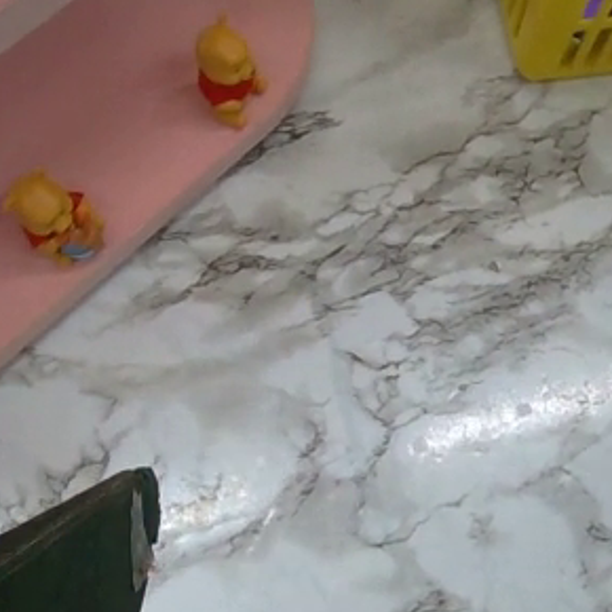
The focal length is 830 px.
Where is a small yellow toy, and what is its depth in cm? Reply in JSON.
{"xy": [62, 226], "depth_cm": 36.2}
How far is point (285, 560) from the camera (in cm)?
40.1
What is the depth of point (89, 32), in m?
0.421
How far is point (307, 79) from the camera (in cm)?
46.3
